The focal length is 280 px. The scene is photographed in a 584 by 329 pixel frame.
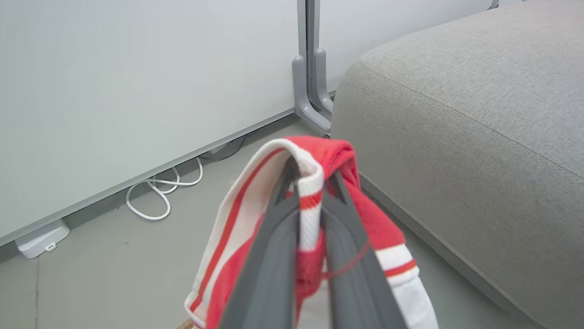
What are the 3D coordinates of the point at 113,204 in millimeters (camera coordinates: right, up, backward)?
(-448, -99, -733)

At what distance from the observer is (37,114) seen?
505mm

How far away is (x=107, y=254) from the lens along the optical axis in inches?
24.94

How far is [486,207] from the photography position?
0.349m

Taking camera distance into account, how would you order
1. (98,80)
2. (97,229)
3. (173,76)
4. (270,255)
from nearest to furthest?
(270,255)
(98,80)
(173,76)
(97,229)

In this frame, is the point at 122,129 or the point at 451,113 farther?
the point at 122,129

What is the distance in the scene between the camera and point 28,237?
2.077 ft

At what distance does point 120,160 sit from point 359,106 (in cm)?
53.7

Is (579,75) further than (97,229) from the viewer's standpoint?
No

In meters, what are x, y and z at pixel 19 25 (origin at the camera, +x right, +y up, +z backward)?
(-0.421, 0.214, -0.420)

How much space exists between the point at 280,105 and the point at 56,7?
52.1cm

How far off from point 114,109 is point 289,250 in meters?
0.632

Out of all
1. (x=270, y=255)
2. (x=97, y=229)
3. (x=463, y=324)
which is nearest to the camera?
(x=270, y=255)

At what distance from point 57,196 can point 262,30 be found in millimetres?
574

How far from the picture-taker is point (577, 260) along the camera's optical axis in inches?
10.79

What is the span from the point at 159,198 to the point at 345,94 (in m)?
0.534

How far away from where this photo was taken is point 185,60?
1.938 feet

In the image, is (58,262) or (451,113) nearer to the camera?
(451,113)

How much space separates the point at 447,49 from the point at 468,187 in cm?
25.4

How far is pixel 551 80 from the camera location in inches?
13.61

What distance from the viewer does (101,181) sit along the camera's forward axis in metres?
0.644

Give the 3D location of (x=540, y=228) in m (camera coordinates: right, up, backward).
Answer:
(0.295, -0.077, -0.298)

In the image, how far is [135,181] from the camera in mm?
692
